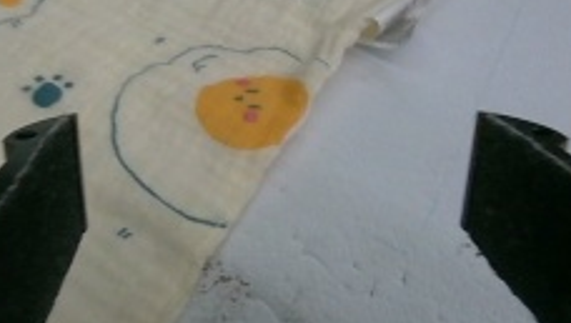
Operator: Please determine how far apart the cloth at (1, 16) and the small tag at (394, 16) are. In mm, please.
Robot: 152 millimeters.
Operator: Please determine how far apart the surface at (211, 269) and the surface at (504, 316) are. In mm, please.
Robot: 79 millimeters.
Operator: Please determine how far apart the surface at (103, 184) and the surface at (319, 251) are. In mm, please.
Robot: 67 millimeters.
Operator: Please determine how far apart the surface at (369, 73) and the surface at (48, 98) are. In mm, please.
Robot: 112 millimeters.
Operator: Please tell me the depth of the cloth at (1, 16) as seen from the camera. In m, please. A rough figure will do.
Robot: 0.19 meters.
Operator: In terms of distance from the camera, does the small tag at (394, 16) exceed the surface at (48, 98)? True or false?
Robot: True.
